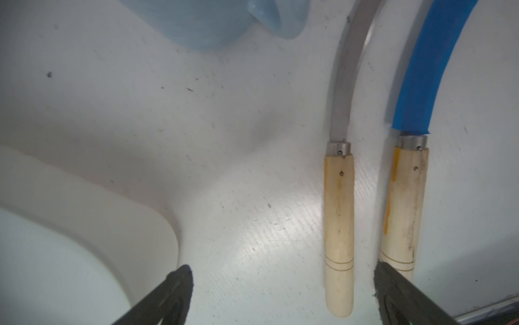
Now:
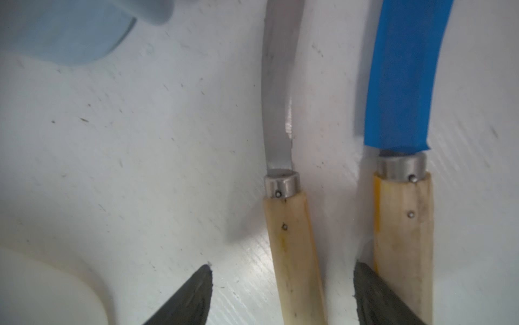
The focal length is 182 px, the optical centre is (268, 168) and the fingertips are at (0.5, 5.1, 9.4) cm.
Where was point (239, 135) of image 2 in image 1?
[310, 114]
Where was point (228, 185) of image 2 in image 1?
[295, 148]
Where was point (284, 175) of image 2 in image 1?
[342, 142]
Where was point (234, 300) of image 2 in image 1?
[282, 234]
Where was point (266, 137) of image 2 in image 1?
[331, 117]
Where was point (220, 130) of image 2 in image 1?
[296, 110]
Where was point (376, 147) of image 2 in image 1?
[399, 129]
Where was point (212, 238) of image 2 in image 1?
[275, 186]
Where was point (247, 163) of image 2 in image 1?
[311, 134]
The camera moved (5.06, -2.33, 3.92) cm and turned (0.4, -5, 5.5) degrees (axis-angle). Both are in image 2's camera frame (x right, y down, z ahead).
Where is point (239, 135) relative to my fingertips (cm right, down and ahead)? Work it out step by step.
Match in image 1: (310, 114)
Lens distortion: small
With the camera's turn undone = (310, 114) rotated by (-0.4, 5, -5.5) degrees = (321, 110)
Disparity in x = 321 - 239 = 82 px
Pixels from centre = 321 - 268 = 53 px
Depth = (focal length * move right - pixels from centre * move ahead) / disparity = (182 * 5.06 - 53 * 3.92) / 82 = (920.92 - 207.76) / 82 = 713.16 / 82 = 8.7 cm
Right of the camera = (x - centre x) * depth / focal length = (239 - 268) * 8.7 / 182 = -1.4 cm
Down from the camera = (y - centre y) * depth / focal length = (135 - 168) * 8.7 / 182 = -1.6 cm
From the fingertips = (right, down, depth) - fingertips = (-1.4, -1.6, 8.7) - (0.5, 5.1, 9.4) = (-1.9, -6.7, -0.7) cm
Between the fingers? no
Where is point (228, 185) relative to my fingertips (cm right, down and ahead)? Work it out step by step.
Match in image 1: (295, 148)
Lens distortion: small
With the camera's turn undone = (295, 148) rotated by (-0.4, 5, -5.5) degrees = (309, 146)
Disparity in x = 309 - 228 = 81 px
Pixels from centre = 309 - 268 = 41 px
Depth = (focal length * move right - pixels from centre * move ahead) / disparity = (182 * 5.06 - 41 * 3.92) / 81 = (920.92 - 160.72) / 81 = 760.2 / 81 = 9.4 cm
Right of the camera = (x - centre x) * depth / focal length = (228 - 268) * 9.4 / 182 = -2.1 cm
Down from the camera = (y - centre y) * depth / focal length = (185 - 168) * 9.4 / 182 = 0.9 cm
From the fingertips = (right, down, depth) - fingertips = (-2.1, 0.9, 9.4) - (0.5, 5.1, 9.4) = (-2.6, -4.2, 0.0) cm
Between the fingers? no
